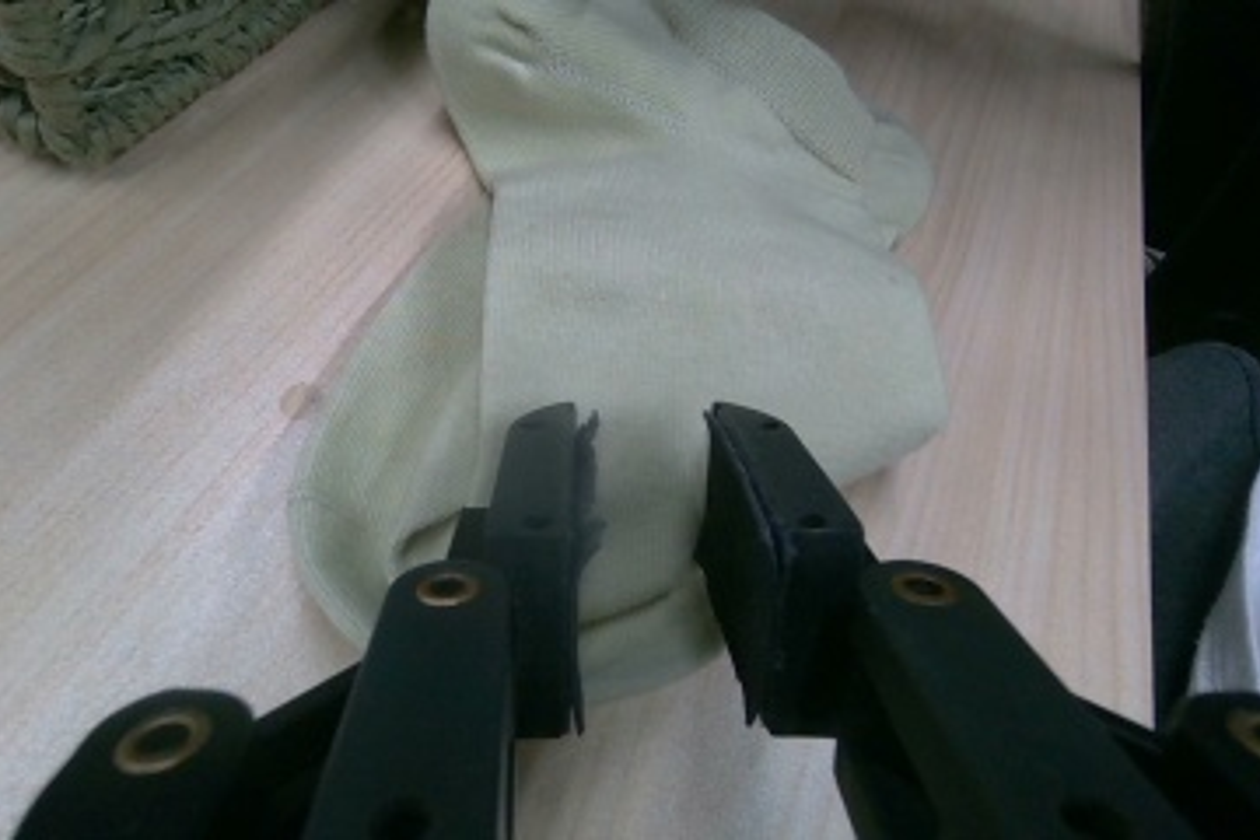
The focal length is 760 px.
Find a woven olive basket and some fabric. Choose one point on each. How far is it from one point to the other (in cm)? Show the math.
Woven olive basket: at (68, 71), depth ≈ 10.7 cm
Fabric: at (670, 278), depth ≈ 11.8 cm
Gap across the image ≈ 9.2 cm
Depth gap = 11.8 − 10.7 = 1.1 cm
Distance = √(gap across the image² + depth gap²) = √(9.2² + 1.1²) = 9.3 cm
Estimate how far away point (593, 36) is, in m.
0.14
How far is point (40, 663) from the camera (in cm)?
8.8
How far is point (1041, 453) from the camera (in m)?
0.15
